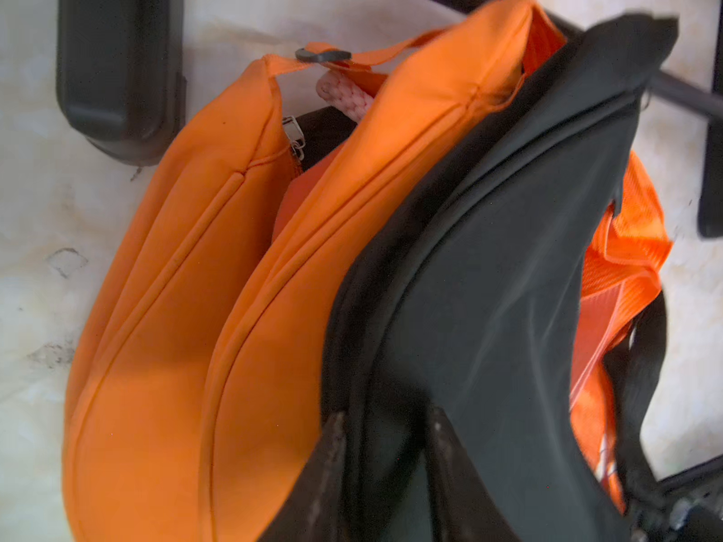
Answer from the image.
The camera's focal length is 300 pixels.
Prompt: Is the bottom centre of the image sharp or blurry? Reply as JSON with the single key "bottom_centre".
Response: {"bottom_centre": "blurry"}

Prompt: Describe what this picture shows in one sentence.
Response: Orange and black fabric bags or pouches lie bunched together on a pale, marked surface, with dark objects around the edges.

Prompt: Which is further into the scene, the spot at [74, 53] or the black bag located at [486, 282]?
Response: Looks like the spot at [74, 53].

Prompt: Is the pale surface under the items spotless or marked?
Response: Marked, with dark scuffs

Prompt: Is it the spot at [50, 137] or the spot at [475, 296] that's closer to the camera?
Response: The spot at [475, 296], by the look of it.

